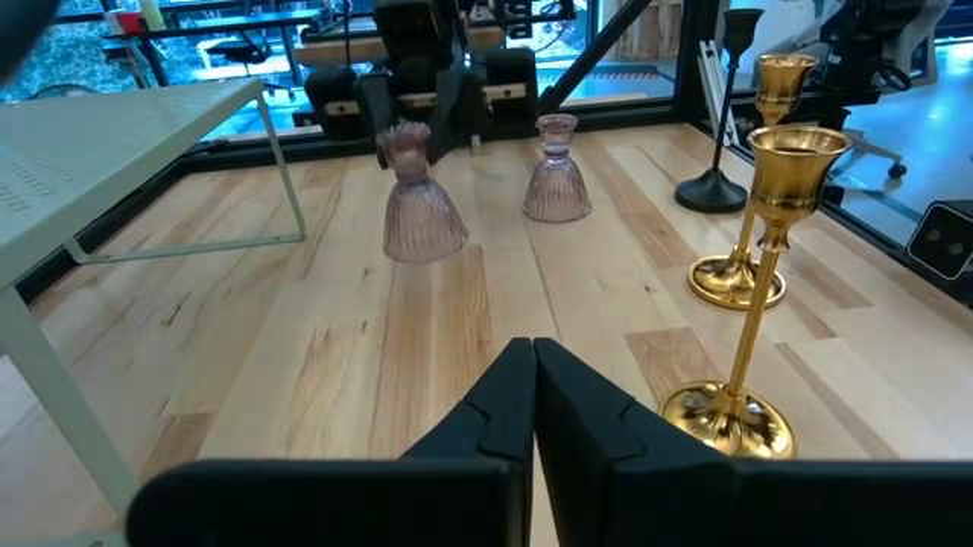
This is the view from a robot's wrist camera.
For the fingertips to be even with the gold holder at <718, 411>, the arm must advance 126 millimeters.
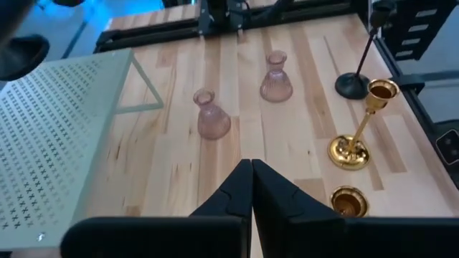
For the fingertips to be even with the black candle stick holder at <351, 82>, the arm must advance 380 millimeters.
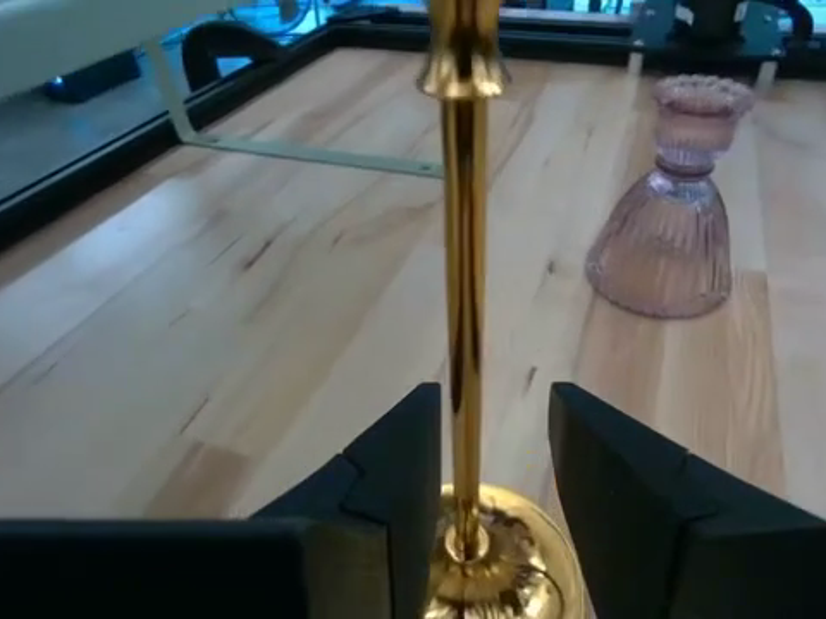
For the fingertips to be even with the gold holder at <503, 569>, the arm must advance 24 millimeters.
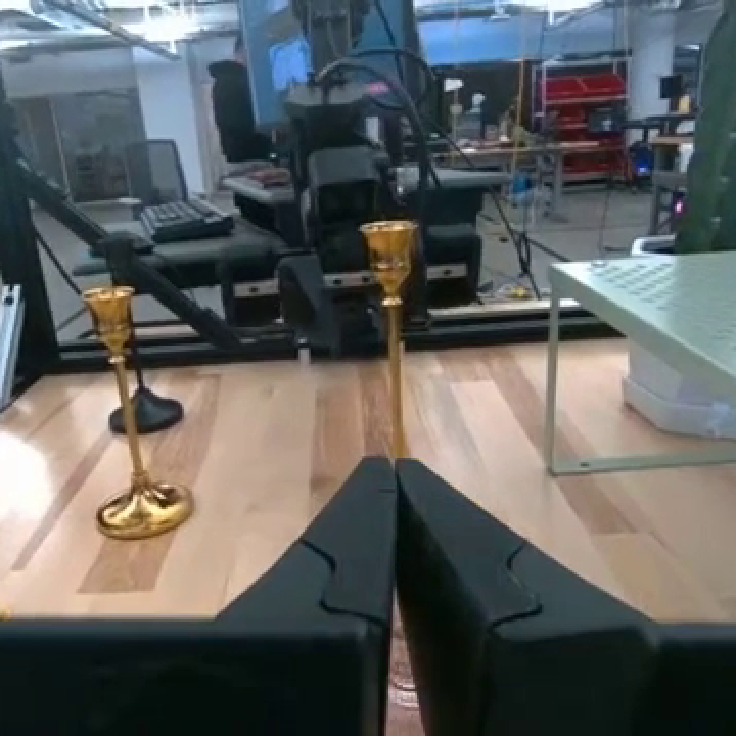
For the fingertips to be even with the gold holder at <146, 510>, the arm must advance 296 millimeters.
